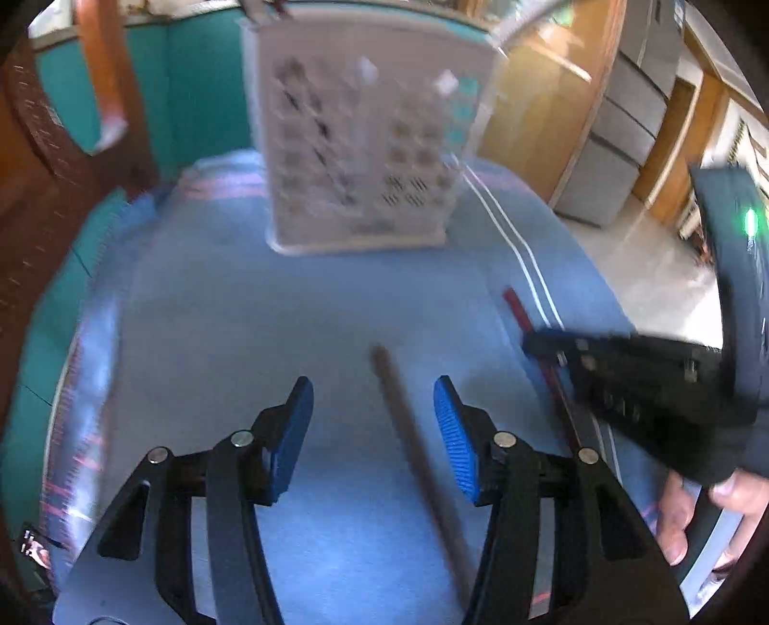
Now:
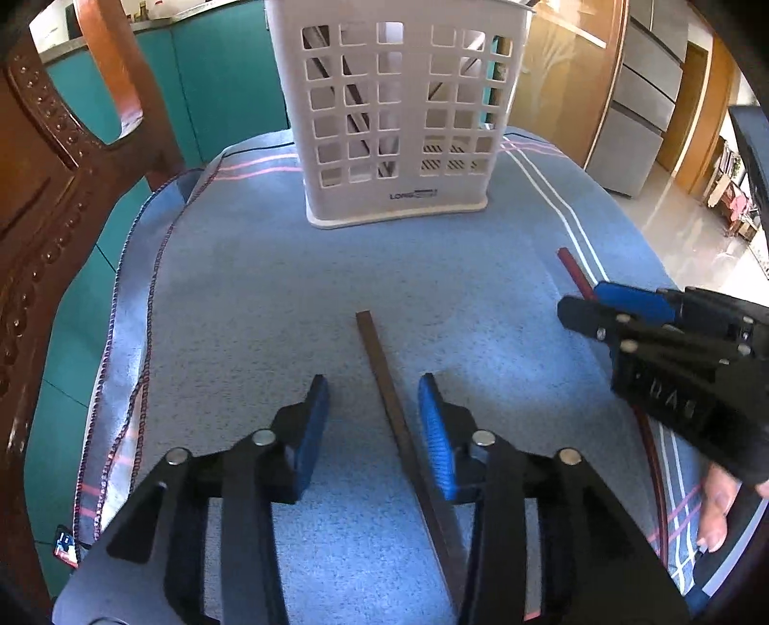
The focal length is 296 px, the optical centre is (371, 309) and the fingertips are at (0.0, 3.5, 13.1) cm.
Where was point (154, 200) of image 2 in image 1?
[128, 212]
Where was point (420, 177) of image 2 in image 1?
[379, 211]
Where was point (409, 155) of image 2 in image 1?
[370, 191]
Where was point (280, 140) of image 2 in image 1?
[250, 163]
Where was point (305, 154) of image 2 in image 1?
[271, 185]
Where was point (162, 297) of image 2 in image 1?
[131, 309]
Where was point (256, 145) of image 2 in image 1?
[227, 163]
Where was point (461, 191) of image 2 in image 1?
[419, 226]
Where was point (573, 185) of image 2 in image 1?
[535, 224]
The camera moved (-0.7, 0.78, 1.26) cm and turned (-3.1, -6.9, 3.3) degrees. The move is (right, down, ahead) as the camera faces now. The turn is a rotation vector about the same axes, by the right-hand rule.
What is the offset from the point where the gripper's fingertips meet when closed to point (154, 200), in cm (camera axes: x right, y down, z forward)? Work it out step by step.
In image 1: (128, 212)
Lens distortion: too large to triangulate
Depth by eye: about 18.8 cm
Right of the camera: about -18.5 cm
Down from the camera: about -9.3 cm
Offset = (right, down, depth) - fingertips = (-18.5, -9.3, 18.8) - (0.0, 3.5, 13.1) = (-18.5, -12.8, 5.7) cm
Is that point where the fingertips would close? no
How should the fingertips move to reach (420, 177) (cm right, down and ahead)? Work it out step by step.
In image 1: (379, 211)
Lens distortion: too large to triangulate
Depth by eye: about 17.6 cm
Right of the camera: about 3.1 cm
Down from the camera: about -8.6 cm
Offset = (right, down, depth) - fingertips = (3.1, -8.6, 17.6) - (0.0, 3.5, 13.1) = (3.1, -12.1, 4.5) cm
Is that point where the fingertips would close? no
